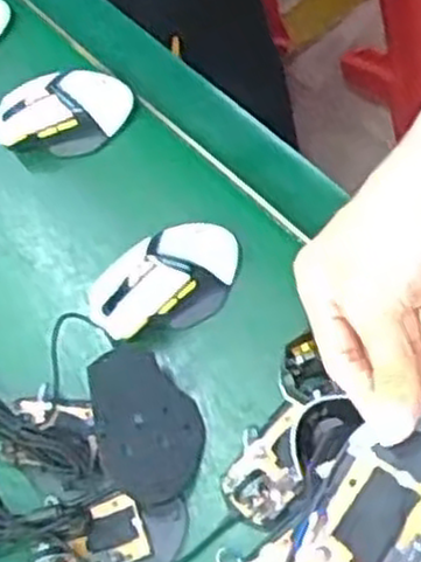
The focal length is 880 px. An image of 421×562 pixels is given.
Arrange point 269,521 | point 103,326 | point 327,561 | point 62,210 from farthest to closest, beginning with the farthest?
point 62,210, point 103,326, point 269,521, point 327,561

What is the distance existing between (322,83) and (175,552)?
46.67 inches

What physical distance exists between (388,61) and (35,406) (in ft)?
3.041

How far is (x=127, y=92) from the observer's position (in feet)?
2.487

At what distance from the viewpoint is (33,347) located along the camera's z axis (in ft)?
2.304

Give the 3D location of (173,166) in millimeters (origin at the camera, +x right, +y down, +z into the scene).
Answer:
(-30, -95, 731)

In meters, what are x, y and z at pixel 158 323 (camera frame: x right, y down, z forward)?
(-0.038, 0.030, 0.660)

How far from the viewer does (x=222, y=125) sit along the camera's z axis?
2.397 feet

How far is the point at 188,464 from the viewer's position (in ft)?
2.029

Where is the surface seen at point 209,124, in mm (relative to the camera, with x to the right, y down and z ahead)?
(-1, -131, 735)

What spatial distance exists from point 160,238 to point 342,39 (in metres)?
1.114

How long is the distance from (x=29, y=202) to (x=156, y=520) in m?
0.297

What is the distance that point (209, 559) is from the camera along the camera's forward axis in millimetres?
597

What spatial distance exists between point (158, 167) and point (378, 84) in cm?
76.4

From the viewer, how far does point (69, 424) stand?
0.643 m

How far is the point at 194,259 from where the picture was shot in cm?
67.9

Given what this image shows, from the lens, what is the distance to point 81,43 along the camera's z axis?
31.38 inches

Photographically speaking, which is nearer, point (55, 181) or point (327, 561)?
point (327, 561)

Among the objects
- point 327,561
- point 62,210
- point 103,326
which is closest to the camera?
point 327,561

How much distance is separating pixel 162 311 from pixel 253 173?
0.139m

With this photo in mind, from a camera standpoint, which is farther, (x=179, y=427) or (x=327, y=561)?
(x=179, y=427)

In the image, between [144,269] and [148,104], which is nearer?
[144,269]

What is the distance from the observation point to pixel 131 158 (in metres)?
0.746
